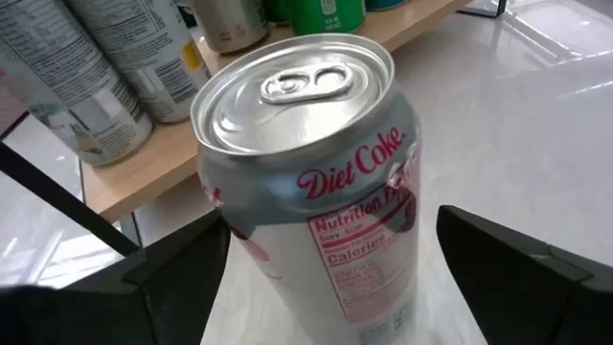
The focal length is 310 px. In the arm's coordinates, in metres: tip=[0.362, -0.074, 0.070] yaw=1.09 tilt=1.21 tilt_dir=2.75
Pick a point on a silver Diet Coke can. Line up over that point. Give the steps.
Silver Diet Coke can: pixel (316, 182)
Where the gripper would land: (335, 225)
Offset right in the image: about -0.001 m
Offset up in the image: about -0.012 m (measured in the arm's xy plane; from this camera angle, the point appears above the landing spot)
Image right, in the arm's axes = (cos(yaw), sin(yaw)) = (cos(1.09), sin(1.09)) = (0.462, 0.887)
Image up, in the arm's axes = (-sin(yaw), cos(yaw)) = (-0.887, 0.462)
Move = offset right * image right + offset up * image up = -0.001 * (0.462, 0.887) + (-0.012) * (-0.887, 0.462) = (0.010, -0.006) m
New position = tip + move = (0.362, -0.074) + (0.010, -0.006) = (0.372, -0.080) m
Distance to move = sqrt(0.010^2 + (-0.006)^2) = 0.012 m
Lined up to begin with (within 0.02 m)? 0.012 < 0.02, so yes
